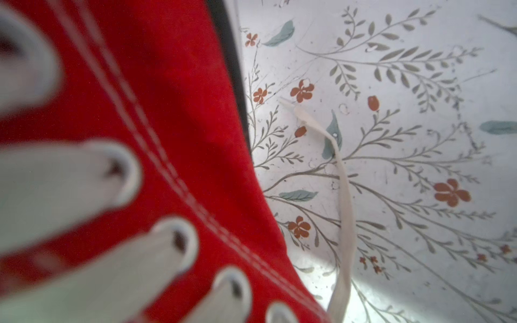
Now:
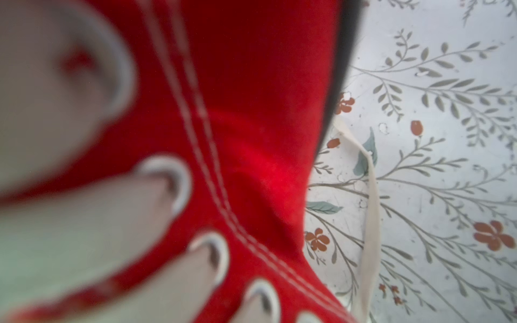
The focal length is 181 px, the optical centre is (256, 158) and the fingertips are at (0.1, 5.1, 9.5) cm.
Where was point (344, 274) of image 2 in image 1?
[328, 254]
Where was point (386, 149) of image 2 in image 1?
[349, 128]
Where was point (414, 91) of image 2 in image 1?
[367, 67]
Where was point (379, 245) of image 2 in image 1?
[354, 221]
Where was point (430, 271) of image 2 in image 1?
[402, 237]
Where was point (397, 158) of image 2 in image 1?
[360, 136]
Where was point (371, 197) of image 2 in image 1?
[341, 177]
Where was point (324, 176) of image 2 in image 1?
[296, 165]
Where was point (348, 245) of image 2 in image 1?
[327, 226]
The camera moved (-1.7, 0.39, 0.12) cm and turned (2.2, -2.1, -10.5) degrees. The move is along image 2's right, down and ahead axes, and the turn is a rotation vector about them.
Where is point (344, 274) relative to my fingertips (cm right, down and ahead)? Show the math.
In image 1: (328, 254)
Lens distortion: small
Without the rotation = (328, 254) rotated by (-2.2, 2.1, 10.5) degrees = (317, 277)
Parallax in x = 317 - 344 = -27 px
Pixels from centre = 317 - 256 = 61 px
Depth = (focal length * move right - pixels from centre * move ahead) / parallax = (181 * (-1.7) - 61 * 0.12) / (-27) = (-307.7 - 7.32) / (-27) = -315.02 / (-27) = 11.7 cm
Right of the camera ≈ 5.7 cm
Down from the camera ≈ 7.0 cm
Offset = (right, down, depth) - fingertips = (5.7, 7.0, 11.7) - (0.1, 5.1, 9.5) = (5.6, 1.9, 2.2) cm
Between the fingers? no
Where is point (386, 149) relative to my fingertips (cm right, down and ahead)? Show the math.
In image 1: (349, 128)
Lens distortion: small
Without the rotation = (349, 128) rotated by (-2.2, 2.1, 10.5) degrees = (361, 153)
Parallax in x = 361 - 386 = -25 px
Pixels from centre = 361 - 256 = 105 px
Depth = (focal length * move right - pixels from centre * move ahead) / parallax = (181 * (-1.7) - 105 * 0.12) / (-25) = (-307.7 - 12.6) / (-25) = -320.3 / (-25) = 12.8 cm
Right of the camera = (x - centre x) * depth / focal length = (386 - 256) * 12.8 / 181 = 9.2 cm
Down from the camera = (y - centre y) * depth / focal length = (149 - 158) * 12.8 / 181 = -0.6 cm
Offset = (right, down, depth) - fingertips = (9.2, -0.6, 12.8) - (0.1, 5.1, 9.5) = (9.1, -5.7, 3.3) cm
Between the fingers? no
